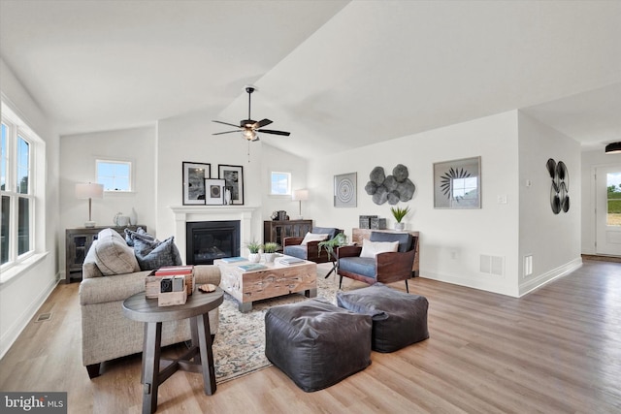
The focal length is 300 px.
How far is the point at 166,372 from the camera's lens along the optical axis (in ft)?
6.14

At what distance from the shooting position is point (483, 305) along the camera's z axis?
11.6 feet

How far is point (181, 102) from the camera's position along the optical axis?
14.4 ft

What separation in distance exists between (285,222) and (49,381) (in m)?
5.13

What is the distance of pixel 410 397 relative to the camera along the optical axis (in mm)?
1853

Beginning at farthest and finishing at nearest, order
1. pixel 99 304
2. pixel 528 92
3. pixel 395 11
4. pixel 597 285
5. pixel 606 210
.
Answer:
pixel 606 210 → pixel 597 285 → pixel 528 92 → pixel 395 11 → pixel 99 304

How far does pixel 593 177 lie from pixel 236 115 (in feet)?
26.6

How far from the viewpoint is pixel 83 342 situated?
199cm

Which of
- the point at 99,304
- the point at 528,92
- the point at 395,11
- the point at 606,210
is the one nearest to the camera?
the point at 99,304

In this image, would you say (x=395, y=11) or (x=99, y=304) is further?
(x=395, y=11)

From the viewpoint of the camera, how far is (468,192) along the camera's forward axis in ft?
14.6

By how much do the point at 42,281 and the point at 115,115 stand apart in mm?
2379

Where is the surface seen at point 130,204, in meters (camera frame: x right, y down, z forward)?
(-3.27, -0.05, 5.45)

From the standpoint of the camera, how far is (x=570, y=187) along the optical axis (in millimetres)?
5375

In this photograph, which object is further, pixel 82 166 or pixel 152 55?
pixel 82 166

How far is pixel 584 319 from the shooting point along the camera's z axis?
10.2 ft

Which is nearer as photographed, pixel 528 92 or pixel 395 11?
pixel 395 11

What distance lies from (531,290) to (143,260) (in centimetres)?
480

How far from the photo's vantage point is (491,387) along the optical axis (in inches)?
76.5

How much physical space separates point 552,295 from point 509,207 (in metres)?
1.28

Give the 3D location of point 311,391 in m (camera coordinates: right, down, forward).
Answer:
(0.01, 1.17, 1.91)

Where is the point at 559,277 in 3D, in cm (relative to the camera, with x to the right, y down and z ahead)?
(406, 115, 489)

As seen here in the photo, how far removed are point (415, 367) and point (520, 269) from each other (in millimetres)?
2691
